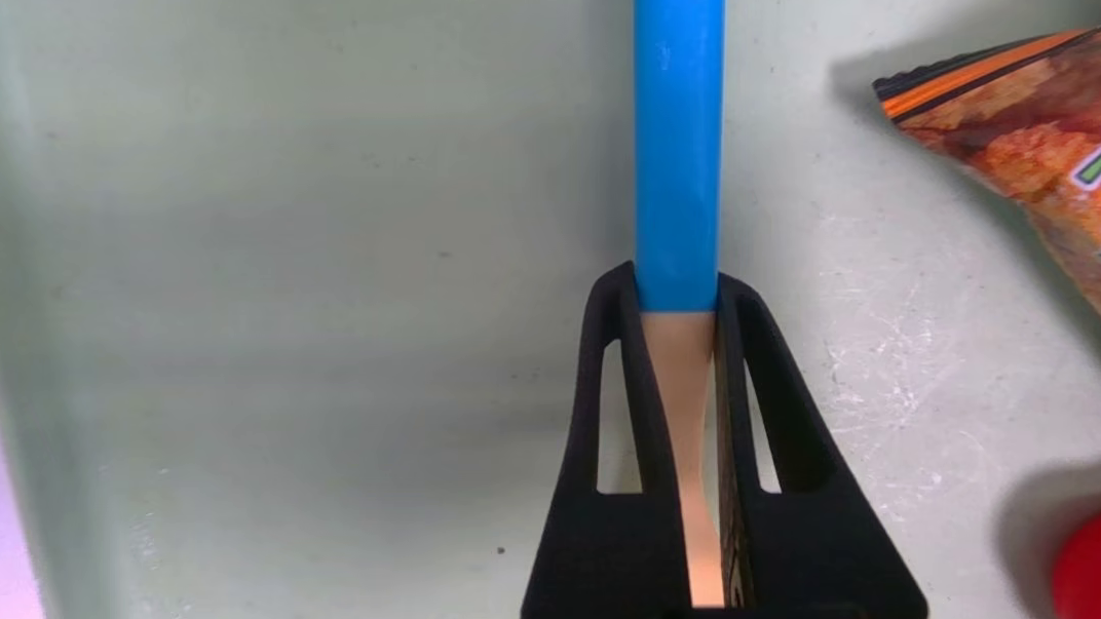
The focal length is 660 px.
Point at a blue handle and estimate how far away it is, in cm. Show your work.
Position in the image: (675, 255)
Endpoints: (635, 124), (720, 125)
Size in the image = √((720 − 635)² + (125 − 124)²) = 85 px
Actual size ≈ 1.6 cm
Depth = focal length × actual size ÷ size in the image = 660 × 1.6 ÷ 85 = 12.4 cm
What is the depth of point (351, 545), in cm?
14.1
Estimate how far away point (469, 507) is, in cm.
14.0
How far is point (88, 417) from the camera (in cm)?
13.4
